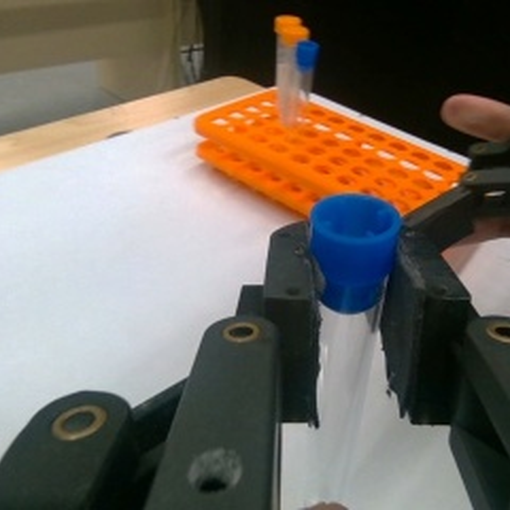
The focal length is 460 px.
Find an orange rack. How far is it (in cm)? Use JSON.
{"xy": [315, 160], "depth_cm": 37.3}
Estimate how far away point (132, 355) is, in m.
0.265
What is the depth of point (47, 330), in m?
0.270
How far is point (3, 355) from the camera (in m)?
0.253
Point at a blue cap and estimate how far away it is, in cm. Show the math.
Pixel: (355, 219)
Opposite edges: (355, 194), (355, 311)
Size in the image = 311 − 194 = 117 px
True size ≈ 2.7 cm
Depth = focal length × true size / size in the image = 460 × 2.7 / 117 = 10.6 cm
